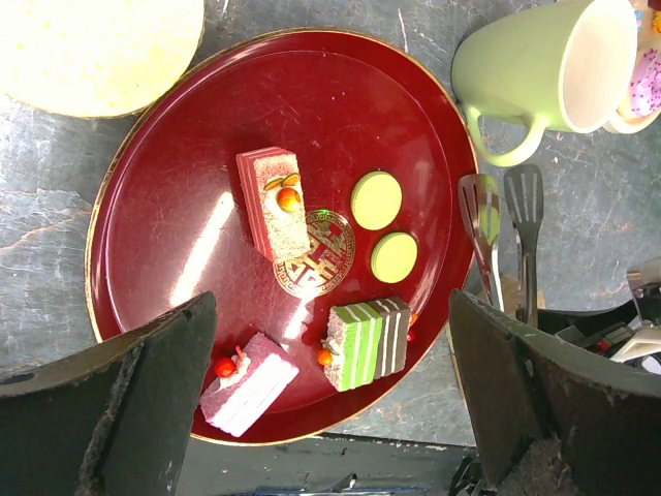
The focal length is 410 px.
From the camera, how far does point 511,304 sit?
41.5 centimetres

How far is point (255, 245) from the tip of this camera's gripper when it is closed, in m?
0.136

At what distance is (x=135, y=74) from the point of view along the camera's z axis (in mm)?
181

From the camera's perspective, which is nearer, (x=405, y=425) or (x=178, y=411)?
(x=178, y=411)

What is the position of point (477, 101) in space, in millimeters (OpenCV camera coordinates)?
(108, -113, 308)

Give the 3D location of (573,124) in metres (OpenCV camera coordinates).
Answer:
(0.159, -0.083, 0.268)

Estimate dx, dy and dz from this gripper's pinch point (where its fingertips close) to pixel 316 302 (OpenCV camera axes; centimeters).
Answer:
(-1.4, 2.2, 17.2)

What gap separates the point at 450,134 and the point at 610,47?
0.386 ft

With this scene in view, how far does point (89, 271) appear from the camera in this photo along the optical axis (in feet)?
0.692

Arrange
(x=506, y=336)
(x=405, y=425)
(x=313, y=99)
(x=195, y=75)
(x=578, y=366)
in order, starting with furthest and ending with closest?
(x=405, y=425) > (x=313, y=99) > (x=195, y=75) > (x=506, y=336) > (x=578, y=366)

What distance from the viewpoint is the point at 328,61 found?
264 millimetres

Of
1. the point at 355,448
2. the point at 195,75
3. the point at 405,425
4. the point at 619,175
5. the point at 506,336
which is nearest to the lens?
the point at 506,336

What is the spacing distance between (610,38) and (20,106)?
354mm

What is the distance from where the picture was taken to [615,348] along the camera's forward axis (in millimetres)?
267

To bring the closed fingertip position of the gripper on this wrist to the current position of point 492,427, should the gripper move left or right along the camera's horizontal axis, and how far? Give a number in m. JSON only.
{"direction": "right", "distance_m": 0.044}

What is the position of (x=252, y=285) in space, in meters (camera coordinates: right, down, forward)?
(-0.060, 0.026, 0.288)

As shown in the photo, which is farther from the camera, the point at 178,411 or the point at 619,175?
the point at 619,175

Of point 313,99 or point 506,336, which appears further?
point 313,99

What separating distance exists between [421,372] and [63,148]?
37.0 cm

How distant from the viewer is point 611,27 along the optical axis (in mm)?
264

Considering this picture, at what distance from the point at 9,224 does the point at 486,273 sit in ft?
1.048

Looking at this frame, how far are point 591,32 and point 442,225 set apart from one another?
0.177 metres

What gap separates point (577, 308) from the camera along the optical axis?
1.886 feet

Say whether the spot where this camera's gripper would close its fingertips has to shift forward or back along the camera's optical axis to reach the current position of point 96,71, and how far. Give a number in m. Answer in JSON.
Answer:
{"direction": "forward", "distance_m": 0.024}

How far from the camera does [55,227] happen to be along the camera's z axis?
218mm

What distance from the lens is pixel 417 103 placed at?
0.311 metres

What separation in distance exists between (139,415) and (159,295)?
6.88 inches
